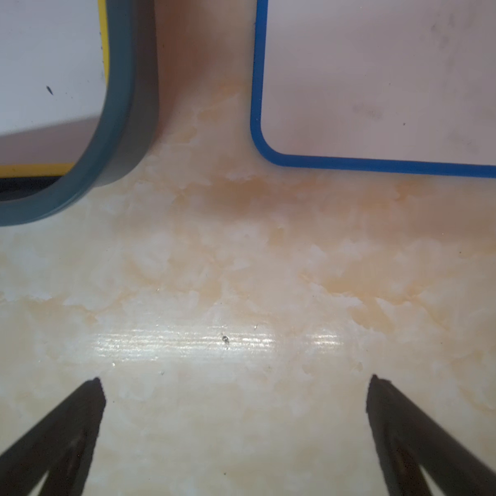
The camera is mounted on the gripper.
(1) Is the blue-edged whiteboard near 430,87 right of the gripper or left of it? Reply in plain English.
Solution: The blue-edged whiteboard near 430,87 lies to the gripper's right.
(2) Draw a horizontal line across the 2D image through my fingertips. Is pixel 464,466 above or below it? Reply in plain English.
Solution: Pixel 464,466 appears below the fingertips in the 2D image.
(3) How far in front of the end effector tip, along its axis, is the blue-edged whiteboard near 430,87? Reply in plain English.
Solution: The approach depth from the fingertips to the blue-edged whiteboard near 430,87 is about 0.098 m.
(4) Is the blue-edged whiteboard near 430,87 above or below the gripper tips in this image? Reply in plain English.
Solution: The blue-edged whiteboard near 430,87 appears above the gripper tips in the image.
